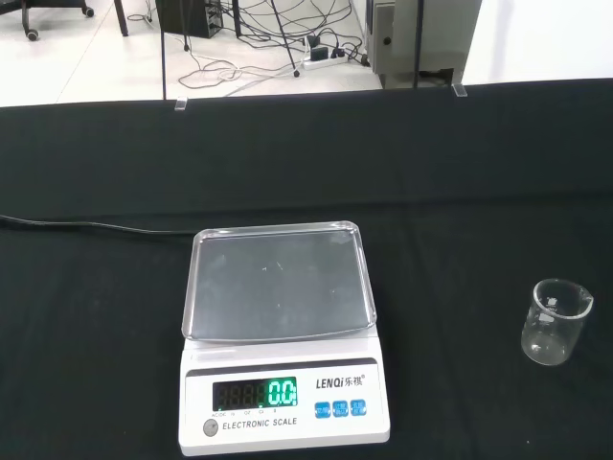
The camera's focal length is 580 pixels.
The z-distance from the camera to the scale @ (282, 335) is 55.5 cm.
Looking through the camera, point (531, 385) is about 58.3 cm away.
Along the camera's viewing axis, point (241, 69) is 291.6 cm out.
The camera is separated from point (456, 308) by 66.1 cm.
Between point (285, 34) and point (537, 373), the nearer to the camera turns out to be point (537, 373).
